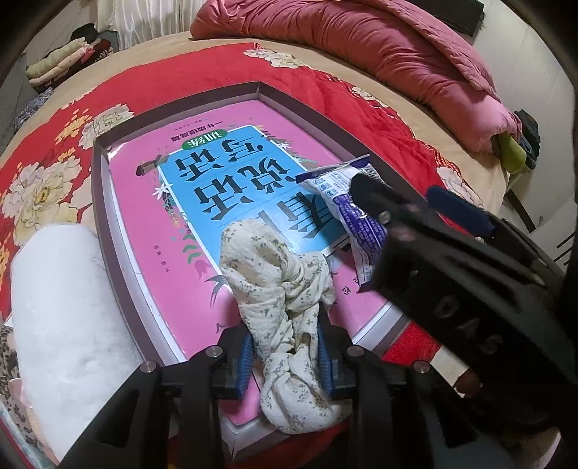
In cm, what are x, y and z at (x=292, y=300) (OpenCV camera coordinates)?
(0.3, 2.3, 10.3)

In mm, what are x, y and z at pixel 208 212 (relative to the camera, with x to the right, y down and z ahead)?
(-59, -30, 158)

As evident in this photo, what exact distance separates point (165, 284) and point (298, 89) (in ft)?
1.13

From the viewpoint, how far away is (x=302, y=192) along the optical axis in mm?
180

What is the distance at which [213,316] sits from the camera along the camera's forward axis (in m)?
0.13

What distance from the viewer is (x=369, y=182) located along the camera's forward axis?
0.340 feet

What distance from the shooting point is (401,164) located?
221 mm

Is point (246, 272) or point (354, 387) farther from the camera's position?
point (246, 272)

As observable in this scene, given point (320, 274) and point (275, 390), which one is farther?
point (320, 274)

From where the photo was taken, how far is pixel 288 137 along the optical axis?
21.7cm

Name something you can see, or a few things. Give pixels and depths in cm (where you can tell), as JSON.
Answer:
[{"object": "tray", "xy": [99, 187]}, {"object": "white fluffy roll", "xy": [61, 306]}, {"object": "knotted cream cloth", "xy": [280, 288], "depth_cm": 9.6}, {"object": "pink sheet", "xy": [144, 216], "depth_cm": 14.9}]

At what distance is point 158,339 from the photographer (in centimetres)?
10.7

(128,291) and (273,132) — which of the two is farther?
(273,132)

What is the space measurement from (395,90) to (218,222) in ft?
1.90

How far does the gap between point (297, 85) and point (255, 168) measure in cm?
24.7

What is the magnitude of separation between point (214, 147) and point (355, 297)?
186 mm

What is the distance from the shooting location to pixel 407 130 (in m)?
0.28

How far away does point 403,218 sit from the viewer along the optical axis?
73 mm
